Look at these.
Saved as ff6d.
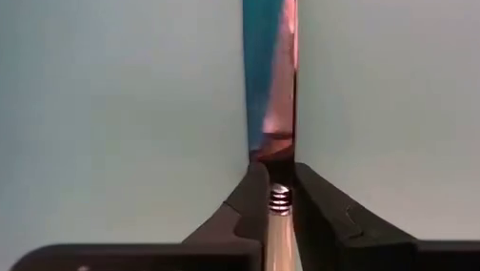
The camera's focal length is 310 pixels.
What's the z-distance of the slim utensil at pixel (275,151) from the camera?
Roughly 10.5 centimeters from the viewpoint.
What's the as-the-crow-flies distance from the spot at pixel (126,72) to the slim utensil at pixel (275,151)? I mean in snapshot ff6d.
Best guess: 6.0 centimeters.
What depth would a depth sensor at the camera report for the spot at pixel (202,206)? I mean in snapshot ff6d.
It's about 12.5 centimeters away.
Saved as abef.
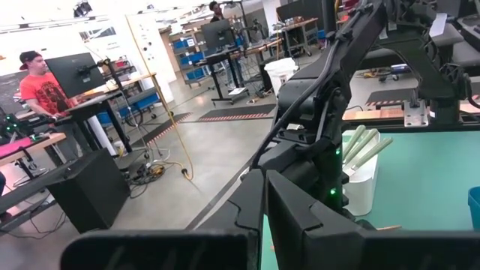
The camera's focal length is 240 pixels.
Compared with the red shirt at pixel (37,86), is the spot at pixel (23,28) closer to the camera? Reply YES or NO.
NO
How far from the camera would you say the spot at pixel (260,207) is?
I'd estimate 7.0 centimeters.
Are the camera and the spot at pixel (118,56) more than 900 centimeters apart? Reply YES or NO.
NO
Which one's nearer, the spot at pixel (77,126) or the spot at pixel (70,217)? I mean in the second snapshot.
The spot at pixel (70,217).
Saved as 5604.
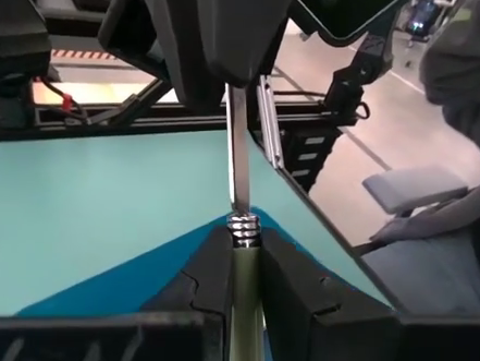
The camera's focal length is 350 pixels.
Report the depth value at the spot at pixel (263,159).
Looks like 57.4 centimeters.
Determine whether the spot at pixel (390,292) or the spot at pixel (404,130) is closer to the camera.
That would be the spot at pixel (390,292).
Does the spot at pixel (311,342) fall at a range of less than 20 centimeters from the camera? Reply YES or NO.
YES
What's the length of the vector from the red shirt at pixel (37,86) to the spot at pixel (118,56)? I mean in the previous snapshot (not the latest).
Close to 240.1 centimeters.
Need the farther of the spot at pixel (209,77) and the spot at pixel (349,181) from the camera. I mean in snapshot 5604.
The spot at pixel (349,181), by depth.
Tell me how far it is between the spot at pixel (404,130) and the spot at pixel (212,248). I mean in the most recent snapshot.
roughly 283.1 centimeters
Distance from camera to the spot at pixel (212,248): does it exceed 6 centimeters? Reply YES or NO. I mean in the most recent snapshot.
YES
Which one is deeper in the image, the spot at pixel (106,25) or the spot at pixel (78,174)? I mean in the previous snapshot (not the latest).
The spot at pixel (106,25), I'd say.
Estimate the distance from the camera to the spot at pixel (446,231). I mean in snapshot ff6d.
It's 11.1 centimeters away.
